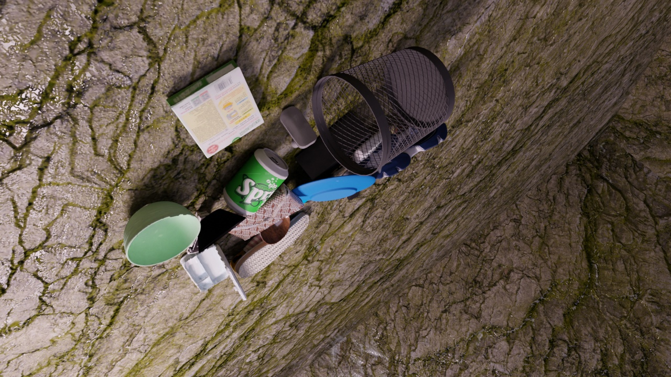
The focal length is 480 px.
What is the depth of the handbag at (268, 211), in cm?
115.2
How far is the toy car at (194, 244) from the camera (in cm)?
109.2
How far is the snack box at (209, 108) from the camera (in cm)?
86.5
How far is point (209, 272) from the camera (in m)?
1.183
